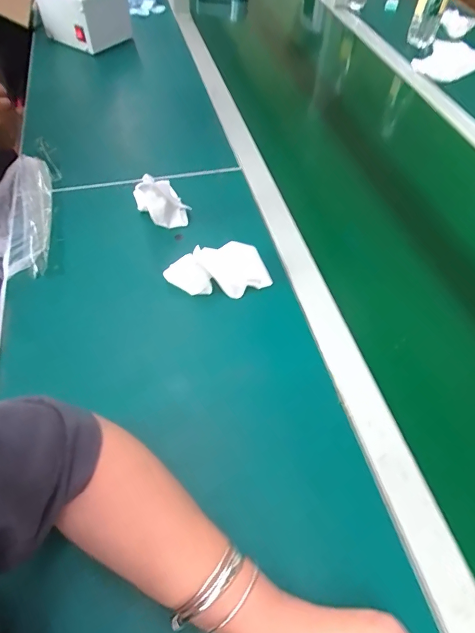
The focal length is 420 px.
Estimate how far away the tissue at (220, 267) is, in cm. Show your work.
Edges: (165, 279), (265, 266)
Physical span ≈ 12.7 cm
Span in pixels = √((265 − 165)² + (279 − 266)²) = 101 px
Distance from the camera = focal length × physical span ÷ span in pixels = 420 × 12.7 ÷ 101 = 52.8 cm
